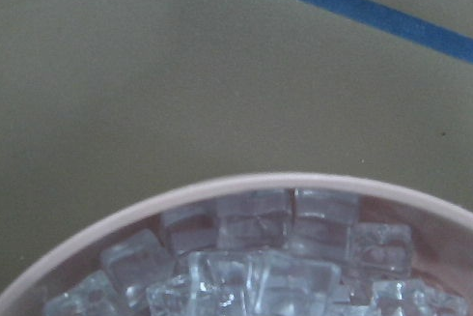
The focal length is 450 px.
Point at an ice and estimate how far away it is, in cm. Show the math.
Pixel: (137, 263)
Endpoints: (115, 285), (165, 249)
Span in pixels = √((165 - 115)² + (285 - 249)²) = 62 px
Physical span ≈ 2.4 cm
Depth = focal length × physical span / span in pixels = 450 × 2.4 / 62 = 17.4 cm
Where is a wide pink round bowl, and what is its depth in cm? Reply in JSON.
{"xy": [465, 254], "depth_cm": 13.8}
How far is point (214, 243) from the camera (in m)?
0.152
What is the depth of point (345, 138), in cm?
20.5
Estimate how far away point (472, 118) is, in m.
0.204
